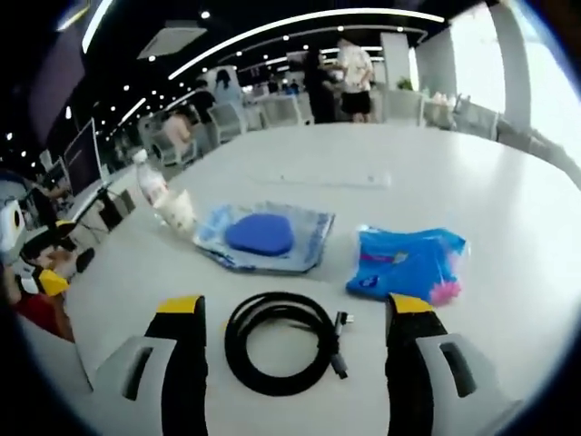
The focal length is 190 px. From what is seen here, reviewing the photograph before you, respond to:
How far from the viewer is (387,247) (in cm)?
18.0

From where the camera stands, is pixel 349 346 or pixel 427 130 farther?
pixel 427 130

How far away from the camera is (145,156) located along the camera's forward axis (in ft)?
0.934

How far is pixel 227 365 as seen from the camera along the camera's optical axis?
13.7 cm

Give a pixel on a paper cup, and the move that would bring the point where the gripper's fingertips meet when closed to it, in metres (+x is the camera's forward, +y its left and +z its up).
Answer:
[182, 212], offset (0.158, 0.200, 0.060)

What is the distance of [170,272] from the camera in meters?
0.251

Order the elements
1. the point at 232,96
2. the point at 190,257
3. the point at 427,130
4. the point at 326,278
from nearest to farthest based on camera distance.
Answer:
the point at 326,278, the point at 190,257, the point at 427,130, the point at 232,96

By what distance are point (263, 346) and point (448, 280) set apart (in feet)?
0.652

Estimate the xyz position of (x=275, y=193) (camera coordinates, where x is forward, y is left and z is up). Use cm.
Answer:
(38.4, 3.7, 4.3)

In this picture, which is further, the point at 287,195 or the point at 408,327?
the point at 287,195

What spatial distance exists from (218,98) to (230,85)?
0.834ft

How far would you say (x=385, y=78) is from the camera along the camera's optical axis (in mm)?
3612

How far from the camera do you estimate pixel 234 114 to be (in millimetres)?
2048

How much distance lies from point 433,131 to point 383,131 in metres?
0.264

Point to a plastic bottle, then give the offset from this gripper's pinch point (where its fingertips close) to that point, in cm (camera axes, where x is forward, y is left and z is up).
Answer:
[150,184], offset (17.0, 29.3, 11.4)

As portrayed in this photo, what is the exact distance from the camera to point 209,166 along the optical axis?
2.116 feet

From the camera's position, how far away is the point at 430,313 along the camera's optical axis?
0.070 meters

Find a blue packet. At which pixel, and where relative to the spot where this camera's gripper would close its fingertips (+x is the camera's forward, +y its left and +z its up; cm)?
[405, 263], offset (4.0, -10.2, 0.5)

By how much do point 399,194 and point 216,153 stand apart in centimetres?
74.8

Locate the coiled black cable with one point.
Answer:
(281, 341)

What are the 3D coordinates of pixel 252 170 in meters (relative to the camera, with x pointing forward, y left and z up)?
(0.509, 0.113, 0.121)
